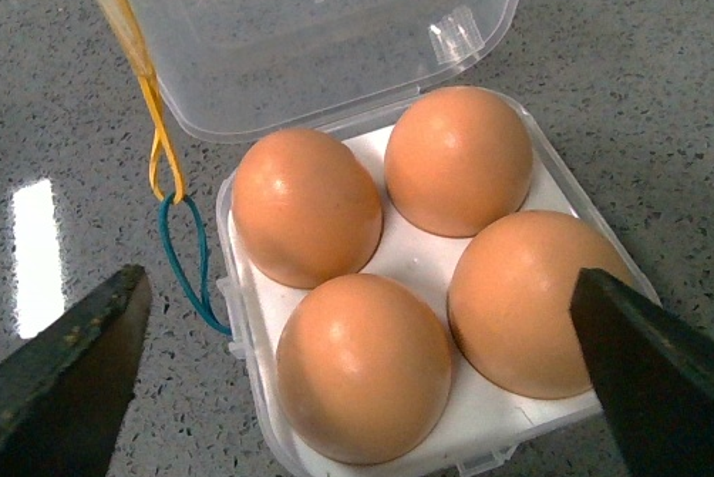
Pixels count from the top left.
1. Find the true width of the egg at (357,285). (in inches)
about 1.5 inches
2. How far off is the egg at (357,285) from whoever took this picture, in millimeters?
about 124 millimeters
